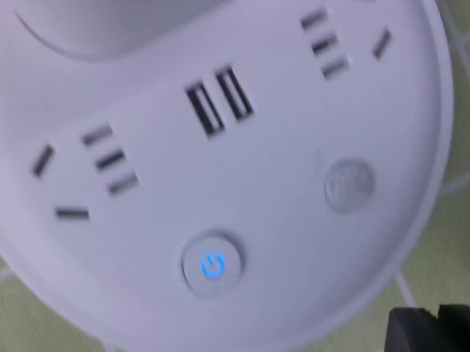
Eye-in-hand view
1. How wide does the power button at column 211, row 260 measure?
1.5 cm
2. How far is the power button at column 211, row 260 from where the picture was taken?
13.6 cm
